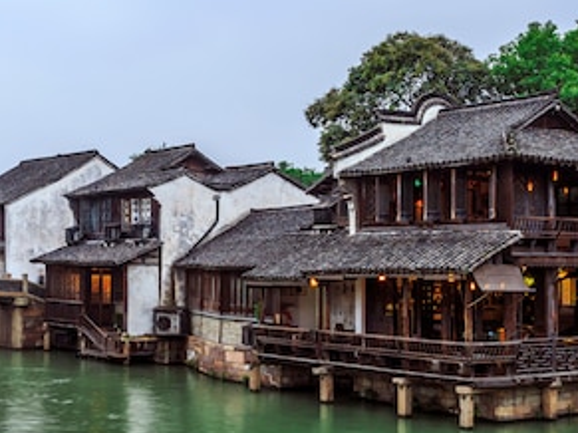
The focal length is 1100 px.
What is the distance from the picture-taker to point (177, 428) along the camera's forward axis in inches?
1311

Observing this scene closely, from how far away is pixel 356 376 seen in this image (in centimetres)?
3852

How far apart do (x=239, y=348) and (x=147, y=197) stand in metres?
12.0

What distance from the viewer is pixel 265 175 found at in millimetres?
53885

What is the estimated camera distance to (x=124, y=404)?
38.2 meters

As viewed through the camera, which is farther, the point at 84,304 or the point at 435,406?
the point at 84,304

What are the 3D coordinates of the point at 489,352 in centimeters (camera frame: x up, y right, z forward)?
(-397, 585, 3207)

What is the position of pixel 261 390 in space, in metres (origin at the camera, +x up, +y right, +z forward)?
(-6.46, -1.04, 40.78)

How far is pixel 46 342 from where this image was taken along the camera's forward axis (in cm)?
5600

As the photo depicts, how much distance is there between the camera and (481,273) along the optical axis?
105 ft

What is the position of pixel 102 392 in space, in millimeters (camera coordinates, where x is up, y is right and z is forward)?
(-6582, -6994, 41030)

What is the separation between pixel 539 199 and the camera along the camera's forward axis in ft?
114

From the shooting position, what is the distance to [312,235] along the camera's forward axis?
42.9 metres

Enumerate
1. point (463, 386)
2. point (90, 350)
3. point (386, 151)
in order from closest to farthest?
1. point (463, 386)
2. point (386, 151)
3. point (90, 350)

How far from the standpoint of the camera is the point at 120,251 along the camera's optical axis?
170 feet

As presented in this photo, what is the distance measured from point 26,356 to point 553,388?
28877mm

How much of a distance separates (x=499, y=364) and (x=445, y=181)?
691cm

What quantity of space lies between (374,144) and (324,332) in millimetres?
8178

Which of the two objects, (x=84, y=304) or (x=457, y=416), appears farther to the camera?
(x=84, y=304)

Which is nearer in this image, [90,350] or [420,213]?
[420,213]

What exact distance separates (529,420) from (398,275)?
588cm

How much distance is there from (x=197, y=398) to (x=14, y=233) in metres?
23.4

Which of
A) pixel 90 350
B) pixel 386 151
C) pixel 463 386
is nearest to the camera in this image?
pixel 463 386
